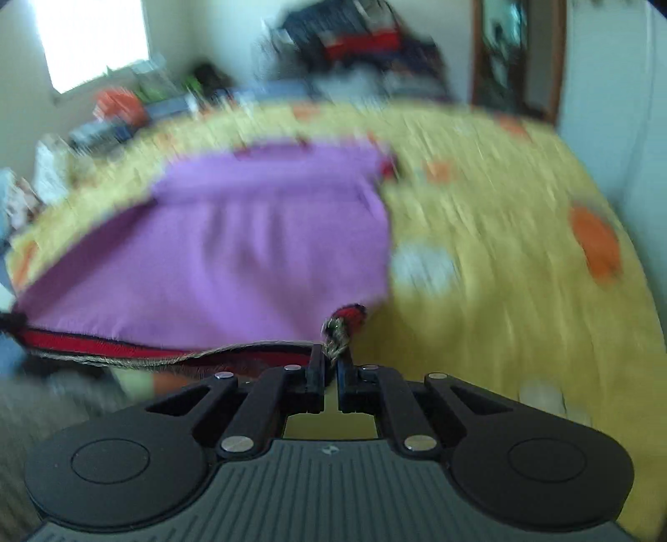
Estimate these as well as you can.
Between the small purple garment located at (249, 246) and point (226, 469), the lens is nearest to point (226, 469).
Measured point to point, the small purple garment located at (249, 246) and the yellow bedcover located at (500, 249) are 29.6 cm apart.
Depth-wise, of the yellow bedcover located at (500, 249) and point (500, 379), the nearer is point (500, 379).
